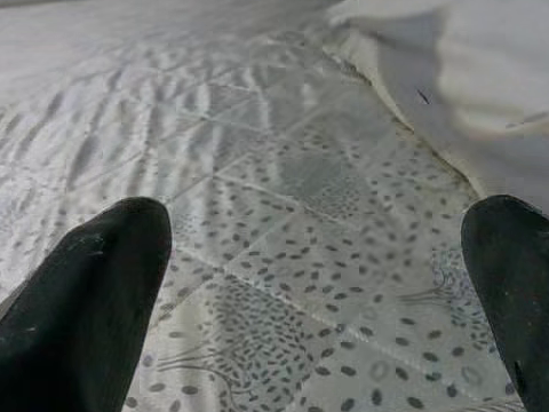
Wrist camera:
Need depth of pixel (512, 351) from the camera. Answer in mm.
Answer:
81
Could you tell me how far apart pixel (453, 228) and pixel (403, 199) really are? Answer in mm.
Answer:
51
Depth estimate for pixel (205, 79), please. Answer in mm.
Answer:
658
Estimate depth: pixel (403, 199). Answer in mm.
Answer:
390
